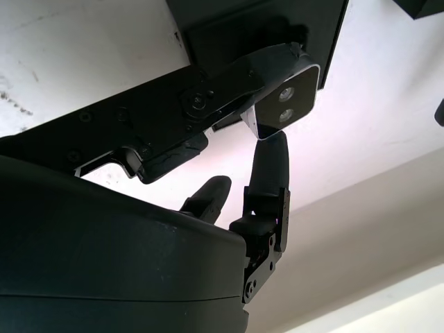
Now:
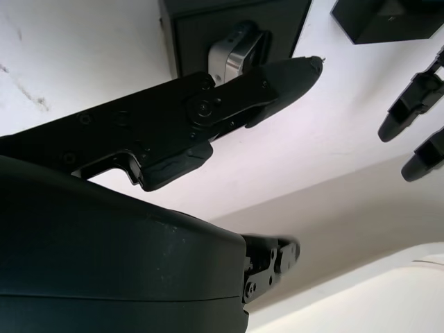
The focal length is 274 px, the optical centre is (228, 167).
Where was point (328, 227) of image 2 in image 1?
[389, 223]
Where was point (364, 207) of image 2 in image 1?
[431, 197]
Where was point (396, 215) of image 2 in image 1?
out of view
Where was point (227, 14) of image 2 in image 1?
[249, 14]
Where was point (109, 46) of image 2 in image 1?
[125, 71]
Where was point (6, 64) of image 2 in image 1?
[29, 107]
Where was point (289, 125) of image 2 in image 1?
[336, 122]
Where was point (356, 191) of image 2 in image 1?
[420, 180]
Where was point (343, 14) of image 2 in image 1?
out of view
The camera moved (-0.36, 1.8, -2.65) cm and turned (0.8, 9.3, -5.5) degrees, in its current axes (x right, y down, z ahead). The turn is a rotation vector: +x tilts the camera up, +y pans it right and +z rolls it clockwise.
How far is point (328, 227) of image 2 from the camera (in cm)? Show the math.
Same point in image 1: (389, 223)
Lens distortion: small
Without the rotation = (389, 223) rotated by (-0.8, -9.3, 5.5) degrees = (329, 235)
Disparity in y = 235 − 227 = 8 px, too small to triangulate
Estimated depth ≈ 86.0 cm
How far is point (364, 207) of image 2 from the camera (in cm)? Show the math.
Same point in image 1: (431, 197)
Lens distortion: small
Without the rotation = (431, 197) rotated by (-0.8, -9.3, 5.5) degrees = (366, 213)
Disparity in y = 213 − 207 = 6 px, too small to triangulate
Estimated depth ≈ 87.9 cm
